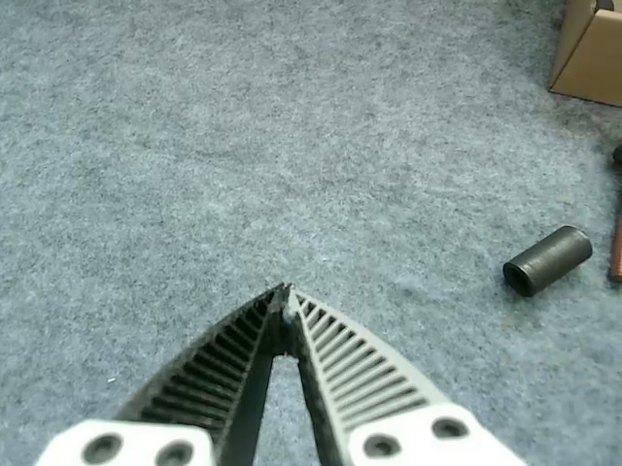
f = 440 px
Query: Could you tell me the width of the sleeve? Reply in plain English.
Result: Close to 0.7 inches.
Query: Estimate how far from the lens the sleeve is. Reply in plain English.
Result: Roughly 7.4 inches from the viewpoint.
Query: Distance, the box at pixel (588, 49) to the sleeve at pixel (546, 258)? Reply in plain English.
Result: Around 4.3 inches, point to point.
